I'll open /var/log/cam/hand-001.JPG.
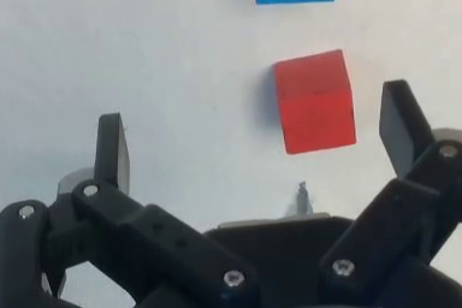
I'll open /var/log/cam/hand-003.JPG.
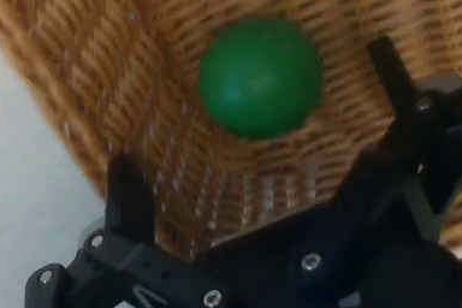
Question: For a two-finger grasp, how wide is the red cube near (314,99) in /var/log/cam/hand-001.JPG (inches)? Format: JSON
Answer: {"estimate_in": 2.0}

